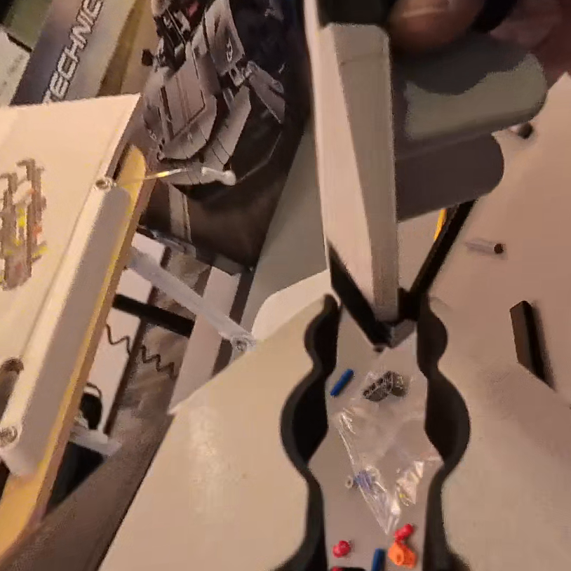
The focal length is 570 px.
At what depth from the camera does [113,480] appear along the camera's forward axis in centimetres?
8.3

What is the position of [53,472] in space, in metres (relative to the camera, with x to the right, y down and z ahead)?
(-0.129, 0.112, 0.338)

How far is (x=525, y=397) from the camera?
3.55 inches

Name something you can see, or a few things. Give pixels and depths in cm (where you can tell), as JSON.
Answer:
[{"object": "clear plastic bag", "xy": [388, 453]}, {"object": "lego set box", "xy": [212, 38], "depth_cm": 65.4}]

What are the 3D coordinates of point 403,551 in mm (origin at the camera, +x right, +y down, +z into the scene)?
(59, 133, 255)

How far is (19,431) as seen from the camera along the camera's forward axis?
1.080 ft

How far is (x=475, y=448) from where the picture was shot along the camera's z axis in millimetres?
80

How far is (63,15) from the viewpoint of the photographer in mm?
603

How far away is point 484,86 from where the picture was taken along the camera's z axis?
0.462ft

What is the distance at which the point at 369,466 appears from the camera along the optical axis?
0.32 metres

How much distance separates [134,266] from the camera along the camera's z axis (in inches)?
18.18
